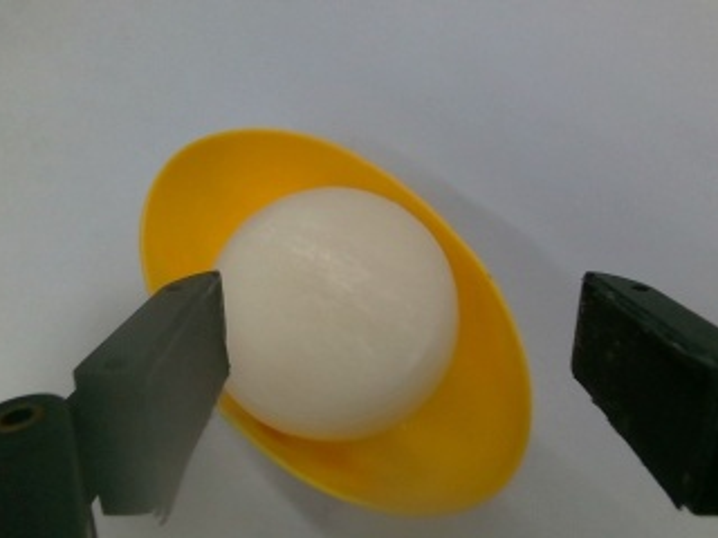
Judging by depth only, is the spot at [472, 267] nearer to the viewer than the spot at [243, 151]? -> yep
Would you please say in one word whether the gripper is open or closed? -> Open
Find the distance between the spot at [16, 72] and the camera. -> 9.9 inches
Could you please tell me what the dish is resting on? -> A plain, pale surface
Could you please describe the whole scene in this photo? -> A smooth, rounded white object rests inside a yellow oval dish on a plain, pale surface. Two dark gripper fingers reach in from the left and right edges of the photo, with the left one overlapping the dish.
Is the white ball at [339, 310] farther from the camera than the yellow bowl at [467, 438]? -> nope
Where along the depth axis is the spot at [281, 23], counting from the camera? -> 9.6 inches
